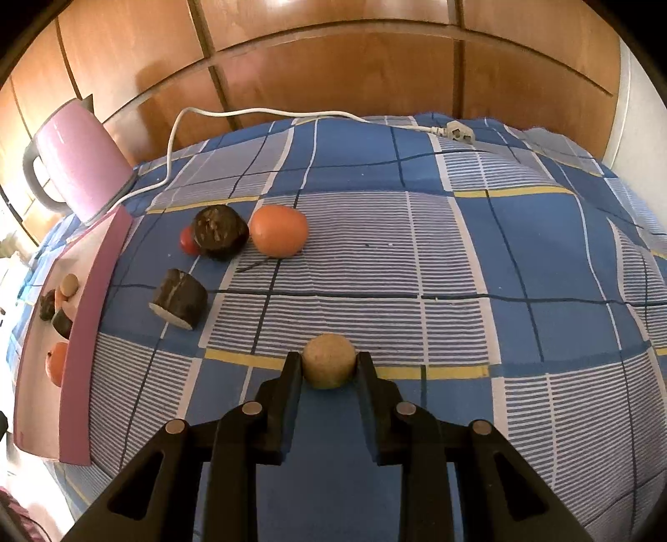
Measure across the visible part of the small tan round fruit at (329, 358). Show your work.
True size ≈ 2.7 cm
Endpoints: (329, 332), (329, 389)
Apparent size = 389 − 332 = 57 px
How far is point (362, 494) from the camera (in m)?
0.089
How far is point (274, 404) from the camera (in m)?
0.078
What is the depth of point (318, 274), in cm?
16.8
